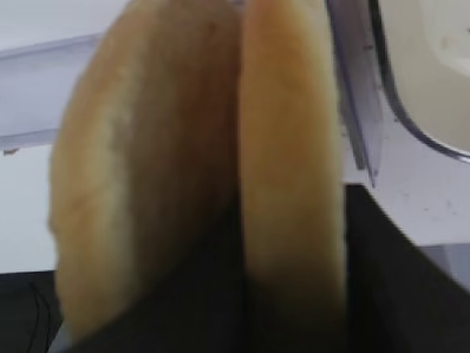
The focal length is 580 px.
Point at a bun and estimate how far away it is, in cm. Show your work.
Position in the image: (289, 126)
Opposite edges: (240, 188), (342, 183)
Size in pixels = √((342 - 240)² + (188 - 183)²) = 102 px
True size ≈ 1.4 cm
Distance = focal length · true size / size in pixels = 580 · 1.4 / 102 = 8.0 cm
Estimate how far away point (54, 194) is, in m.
0.090
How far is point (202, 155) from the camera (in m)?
0.111
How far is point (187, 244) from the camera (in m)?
0.101
